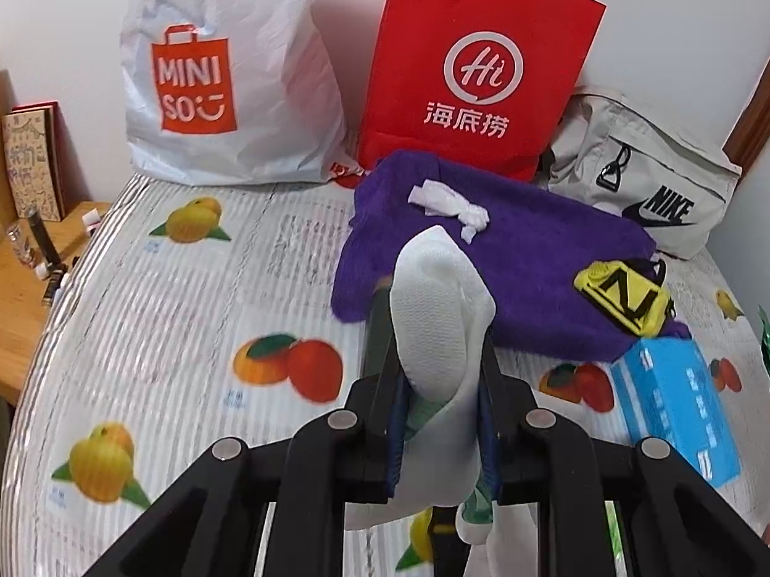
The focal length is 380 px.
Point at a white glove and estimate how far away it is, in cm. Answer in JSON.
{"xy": [438, 316], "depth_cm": 9.6}
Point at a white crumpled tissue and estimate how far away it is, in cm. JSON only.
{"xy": [451, 205], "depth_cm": 40.6}
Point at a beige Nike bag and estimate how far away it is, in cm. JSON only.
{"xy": [648, 173], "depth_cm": 44.0}
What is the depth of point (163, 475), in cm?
16.5
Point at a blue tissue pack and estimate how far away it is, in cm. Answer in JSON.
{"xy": [679, 409], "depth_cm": 24.9}
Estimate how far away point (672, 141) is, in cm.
43.5
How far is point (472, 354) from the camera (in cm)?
10.3
